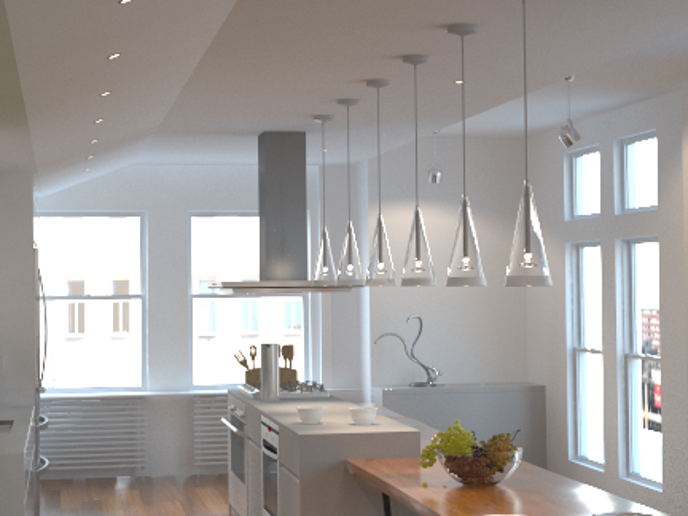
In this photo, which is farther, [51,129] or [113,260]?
[113,260]

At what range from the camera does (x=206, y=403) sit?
11.4m

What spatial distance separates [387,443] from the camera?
6.84 m

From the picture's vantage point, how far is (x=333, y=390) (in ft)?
37.9

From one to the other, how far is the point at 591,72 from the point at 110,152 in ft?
10.6

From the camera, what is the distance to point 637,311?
9.63 meters

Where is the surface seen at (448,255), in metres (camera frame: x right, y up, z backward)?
(0.84, 0.02, -11.41)

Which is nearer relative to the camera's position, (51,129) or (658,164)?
(51,129)

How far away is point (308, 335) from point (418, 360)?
112 centimetres

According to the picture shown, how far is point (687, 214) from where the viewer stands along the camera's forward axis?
831 centimetres

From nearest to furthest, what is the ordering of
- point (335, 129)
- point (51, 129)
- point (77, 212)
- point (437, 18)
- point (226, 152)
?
1. point (437, 18)
2. point (51, 129)
3. point (335, 129)
4. point (226, 152)
5. point (77, 212)

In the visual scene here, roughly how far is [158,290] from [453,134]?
2.70 m

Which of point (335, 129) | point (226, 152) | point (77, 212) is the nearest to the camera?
point (335, 129)

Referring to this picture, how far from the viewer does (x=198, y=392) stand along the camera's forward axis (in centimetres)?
1136

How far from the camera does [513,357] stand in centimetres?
1149

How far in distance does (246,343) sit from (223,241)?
0.87 metres

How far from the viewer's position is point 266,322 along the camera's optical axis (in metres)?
11.8

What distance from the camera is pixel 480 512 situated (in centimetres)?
523

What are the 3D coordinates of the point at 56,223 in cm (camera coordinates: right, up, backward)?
(-235, 28, -1146)

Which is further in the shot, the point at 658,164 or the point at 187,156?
the point at 187,156

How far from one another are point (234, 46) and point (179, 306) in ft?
19.5

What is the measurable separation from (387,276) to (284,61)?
1.20m

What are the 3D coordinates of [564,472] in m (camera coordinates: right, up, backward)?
(1.66, -1.61, -10.71)
